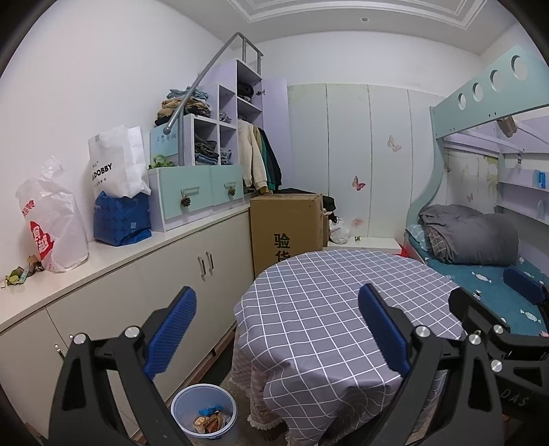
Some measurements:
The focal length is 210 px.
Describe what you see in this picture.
A tall white room holds a table covered with a grey checked cloth, a long low cabinet with bags on it, open shelves of folded clothes, a cardboard box, and a bed with teal bedding, with black and blue gripper parts in the foreground.
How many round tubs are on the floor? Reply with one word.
One
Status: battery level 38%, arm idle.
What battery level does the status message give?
38%
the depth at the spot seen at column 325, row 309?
Close to 0.425 m.
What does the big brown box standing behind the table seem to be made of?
It seems to be made of cardboard.
